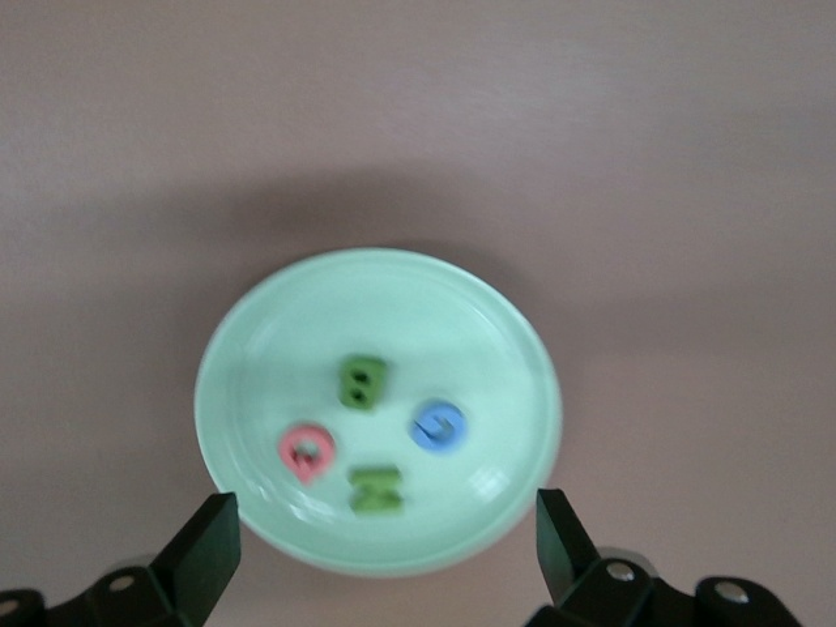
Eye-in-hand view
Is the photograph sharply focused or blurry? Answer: The photograph is somewhat blurry.
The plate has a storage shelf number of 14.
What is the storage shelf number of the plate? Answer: Shelf number 14
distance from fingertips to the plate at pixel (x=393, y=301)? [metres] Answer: 0.132 m
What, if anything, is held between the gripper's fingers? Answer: The gripper does not appear to be holding anything.
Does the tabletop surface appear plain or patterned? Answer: Plain, without a pattern
